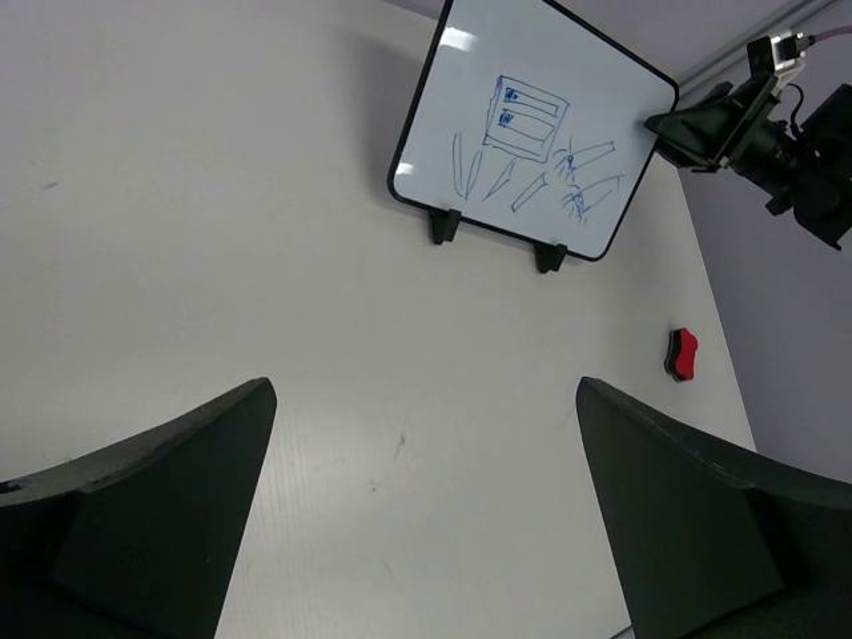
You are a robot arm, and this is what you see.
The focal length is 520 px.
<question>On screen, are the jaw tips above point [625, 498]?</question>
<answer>yes</answer>
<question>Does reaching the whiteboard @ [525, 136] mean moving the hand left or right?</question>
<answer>right</answer>
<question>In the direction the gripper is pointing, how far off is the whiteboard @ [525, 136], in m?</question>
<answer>0.381</answer>
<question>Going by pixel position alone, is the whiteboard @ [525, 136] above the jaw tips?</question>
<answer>yes</answer>
